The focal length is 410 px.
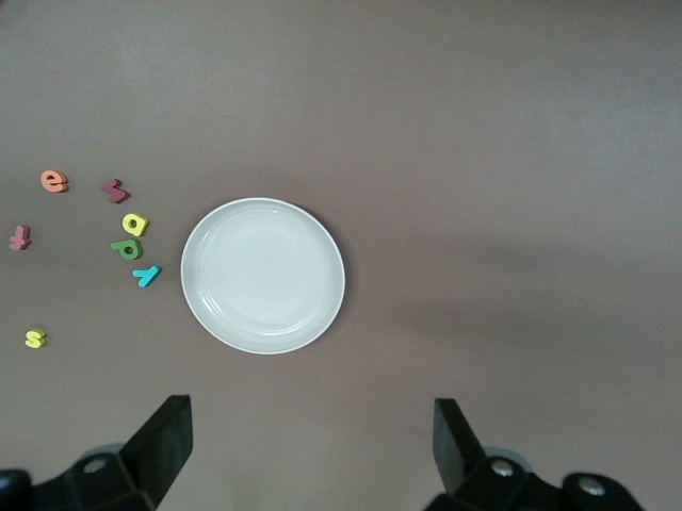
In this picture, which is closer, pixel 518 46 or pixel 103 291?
pixel 518 46

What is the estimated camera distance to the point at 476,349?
21.35 inches

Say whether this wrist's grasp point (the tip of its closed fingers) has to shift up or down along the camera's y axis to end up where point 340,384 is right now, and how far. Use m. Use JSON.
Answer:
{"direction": "down", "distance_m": 0.114}

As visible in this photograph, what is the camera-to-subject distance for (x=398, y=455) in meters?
0.588

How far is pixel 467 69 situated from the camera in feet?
1.490

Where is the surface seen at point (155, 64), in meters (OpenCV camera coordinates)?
(-0.212, -0.217, 0.460)

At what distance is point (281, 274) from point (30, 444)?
1.528ft

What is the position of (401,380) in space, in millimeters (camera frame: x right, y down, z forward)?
(78, 167, 557)

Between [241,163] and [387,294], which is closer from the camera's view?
[241,163]

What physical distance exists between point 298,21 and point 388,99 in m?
0.128

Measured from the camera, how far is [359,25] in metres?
0.445

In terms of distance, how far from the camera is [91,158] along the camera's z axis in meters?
0.490

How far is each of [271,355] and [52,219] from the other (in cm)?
32.3

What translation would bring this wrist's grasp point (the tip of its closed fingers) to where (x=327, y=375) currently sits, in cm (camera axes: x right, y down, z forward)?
(-1.1, 10.0, 39.4)

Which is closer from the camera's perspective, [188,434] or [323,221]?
[188,434]

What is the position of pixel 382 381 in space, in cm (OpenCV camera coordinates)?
(5.2, 16.9, 55.8)

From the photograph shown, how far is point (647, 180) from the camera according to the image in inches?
18.92

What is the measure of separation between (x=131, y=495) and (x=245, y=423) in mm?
531

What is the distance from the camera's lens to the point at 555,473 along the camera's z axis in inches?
23.24

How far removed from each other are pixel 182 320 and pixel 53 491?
462 mm

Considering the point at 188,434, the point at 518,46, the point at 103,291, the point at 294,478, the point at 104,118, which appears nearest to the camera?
the point at 188,434

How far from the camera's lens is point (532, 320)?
1.739 ft

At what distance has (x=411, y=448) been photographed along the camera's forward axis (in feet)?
1.920

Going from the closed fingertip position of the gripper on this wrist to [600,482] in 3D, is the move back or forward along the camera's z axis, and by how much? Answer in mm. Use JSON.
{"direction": "back", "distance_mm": 69}

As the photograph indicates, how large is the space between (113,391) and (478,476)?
0.605m

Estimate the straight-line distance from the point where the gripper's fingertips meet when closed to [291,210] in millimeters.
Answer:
348

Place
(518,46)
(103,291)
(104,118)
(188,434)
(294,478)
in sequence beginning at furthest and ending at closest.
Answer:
(294,478), (103,291), (104,118), (518,46), (188,434)
